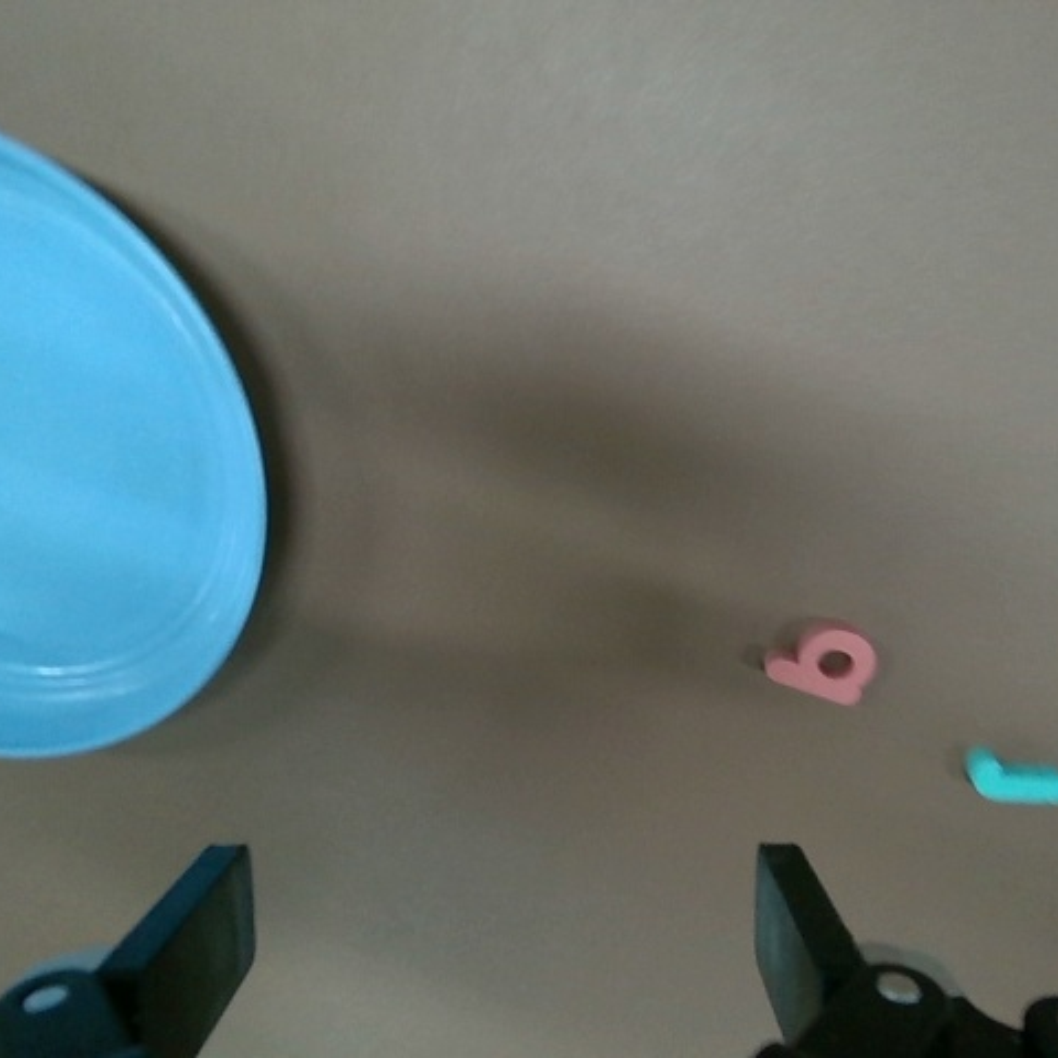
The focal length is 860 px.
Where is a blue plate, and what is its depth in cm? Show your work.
Location: (36, 439)
Edges: (58, 166), (58, 754)
Span in the image = 754 - 166 = 588 px
True span ~ 18.6 cm
Depth = focal length * true span / span in the image = 860 * 18.6 / 588 = 27.2 cm
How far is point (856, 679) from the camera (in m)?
0.283
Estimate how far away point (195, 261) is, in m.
0.254
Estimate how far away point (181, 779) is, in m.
0.315
